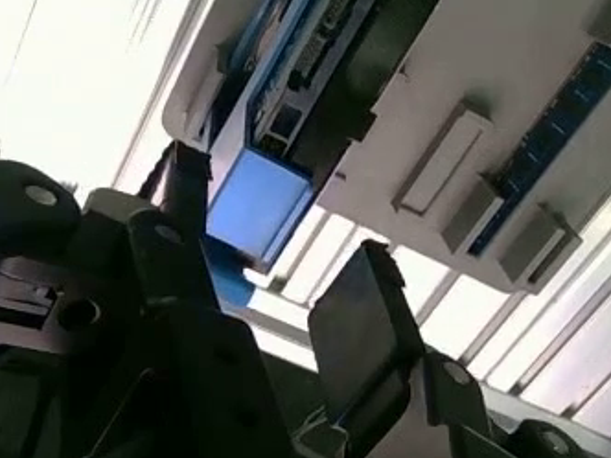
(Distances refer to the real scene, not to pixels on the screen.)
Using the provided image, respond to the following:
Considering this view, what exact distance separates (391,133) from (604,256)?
143mm

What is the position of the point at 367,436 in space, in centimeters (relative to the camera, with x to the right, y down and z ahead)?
(1.1, 3.6, 12.6)

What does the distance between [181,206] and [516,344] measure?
33.3cm

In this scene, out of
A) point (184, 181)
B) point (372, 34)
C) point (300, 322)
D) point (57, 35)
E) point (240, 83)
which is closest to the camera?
point (184, 181)

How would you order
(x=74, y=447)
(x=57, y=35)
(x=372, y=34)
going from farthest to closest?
(x=57, y=35) > (x=372, y=34) > (x=74, y=447)

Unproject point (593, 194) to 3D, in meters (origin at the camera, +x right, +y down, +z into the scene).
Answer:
(0.140, -0.017, 0.375)

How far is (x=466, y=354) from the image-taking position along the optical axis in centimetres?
42.5

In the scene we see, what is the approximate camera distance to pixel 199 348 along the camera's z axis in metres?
0.089

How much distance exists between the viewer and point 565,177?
367 millimetres

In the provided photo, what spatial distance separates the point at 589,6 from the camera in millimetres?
328

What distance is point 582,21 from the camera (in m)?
0.331

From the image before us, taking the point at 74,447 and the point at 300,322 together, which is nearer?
the point at 74,447

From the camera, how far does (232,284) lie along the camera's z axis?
196 mm

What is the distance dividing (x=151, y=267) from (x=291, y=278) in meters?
0.285

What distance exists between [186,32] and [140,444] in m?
0.270

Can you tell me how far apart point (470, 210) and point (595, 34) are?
0.091 m

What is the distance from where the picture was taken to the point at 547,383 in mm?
438

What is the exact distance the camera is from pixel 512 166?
353 millimetres

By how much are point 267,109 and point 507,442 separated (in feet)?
0.328

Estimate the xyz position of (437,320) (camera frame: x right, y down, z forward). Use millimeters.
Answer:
(72, 51, 410)

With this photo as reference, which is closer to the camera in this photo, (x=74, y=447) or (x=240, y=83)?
(x=74, y=447)

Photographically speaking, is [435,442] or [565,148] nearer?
[435,442]

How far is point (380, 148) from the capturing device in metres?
0.347
